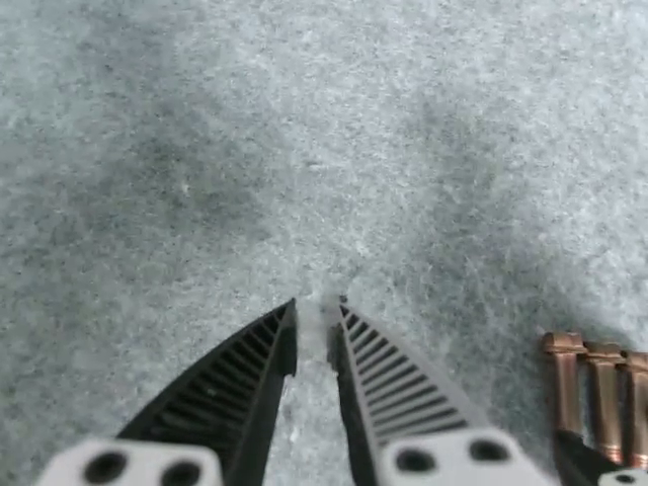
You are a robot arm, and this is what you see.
Query: Checking: how far is point (567, 379) from my camera right now? Reply in plain English.
Result: That's 0.207 meters.
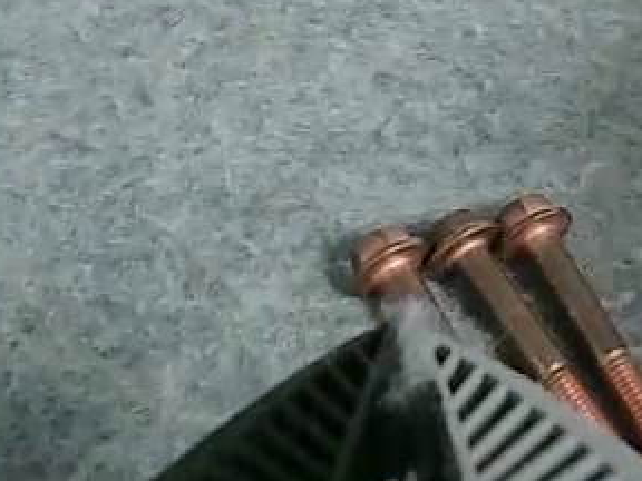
Query: Checking: how far is point (195, 352) from my camera right now? Reply in plain English.
Result: That's 0.236 meters.
